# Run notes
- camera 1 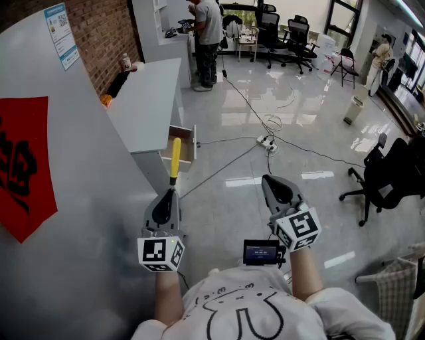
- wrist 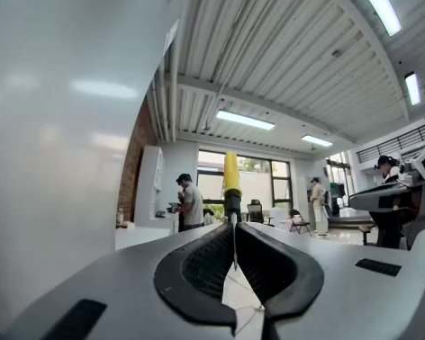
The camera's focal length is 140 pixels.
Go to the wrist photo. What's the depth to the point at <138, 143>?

Close to 6.6 ft.

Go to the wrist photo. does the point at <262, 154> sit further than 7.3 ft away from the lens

yes

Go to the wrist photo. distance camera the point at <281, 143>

It's roughly 13.1 ft from the lens.

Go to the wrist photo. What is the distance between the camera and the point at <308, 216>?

12.1 ft, roughly.

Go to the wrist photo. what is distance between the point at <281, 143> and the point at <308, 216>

Roughly 8.5 ft in a straight line.

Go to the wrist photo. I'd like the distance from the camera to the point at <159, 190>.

It's about 10.0 ft away.

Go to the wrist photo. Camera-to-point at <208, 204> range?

The point at <208, 204> sits about 12.7 ft away.

